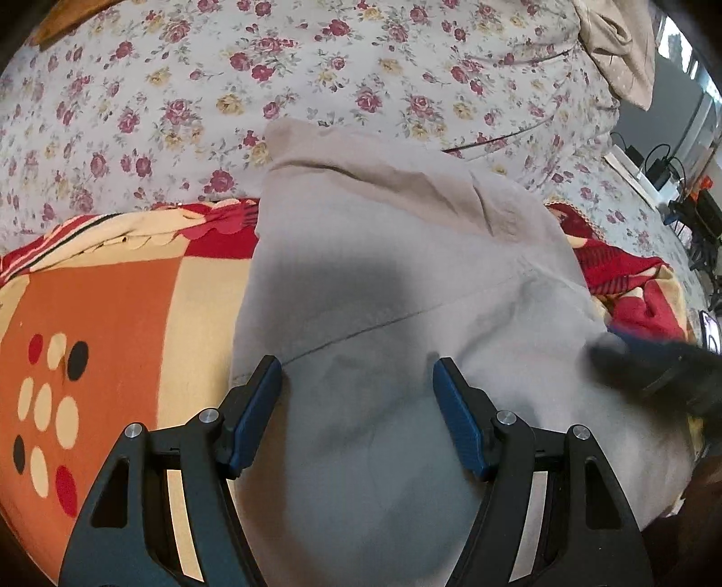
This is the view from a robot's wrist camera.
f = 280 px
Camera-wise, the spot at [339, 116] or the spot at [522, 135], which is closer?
the spot at [339, 116]
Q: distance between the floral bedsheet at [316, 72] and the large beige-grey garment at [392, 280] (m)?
0.237 m
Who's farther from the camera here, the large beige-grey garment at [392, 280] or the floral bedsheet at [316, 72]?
the floral bedsheet
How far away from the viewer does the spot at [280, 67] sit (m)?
0.201 m
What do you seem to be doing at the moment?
I seem to be handling a piece of beige-grey cloth, perhaps to fold it.
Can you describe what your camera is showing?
A large piece of beige-grey fabric lies in front of my gripper on a colourful patterned blanket, with a floral cloth behind it and some cables off to the right.
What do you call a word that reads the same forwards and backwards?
A palindrome
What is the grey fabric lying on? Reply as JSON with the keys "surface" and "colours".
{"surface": "patterned blanket", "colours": ["orange", "cream", "red", "black"]}
